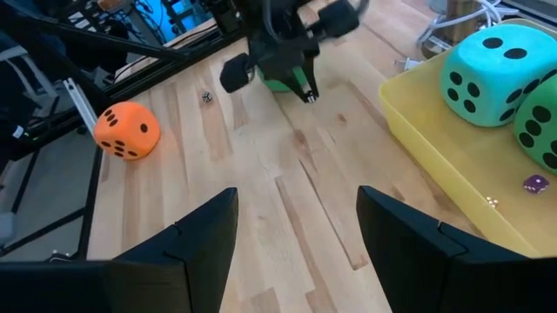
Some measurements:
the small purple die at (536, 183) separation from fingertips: 29.2 cm
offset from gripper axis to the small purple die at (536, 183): right: 24.1 cm, down: 6.5 cm
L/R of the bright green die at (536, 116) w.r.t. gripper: right
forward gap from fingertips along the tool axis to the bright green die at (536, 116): 16.5 cm
